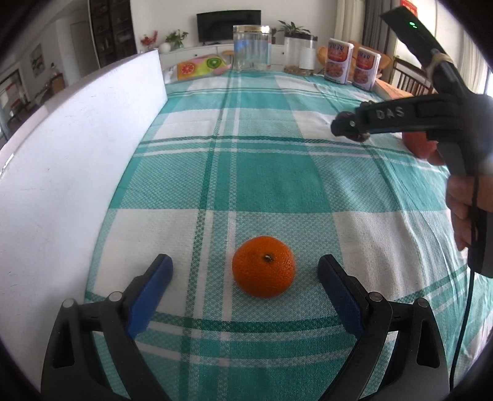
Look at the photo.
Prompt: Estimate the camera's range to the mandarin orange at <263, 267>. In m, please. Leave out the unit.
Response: 0.089

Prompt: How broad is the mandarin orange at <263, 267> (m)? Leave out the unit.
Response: 0.033

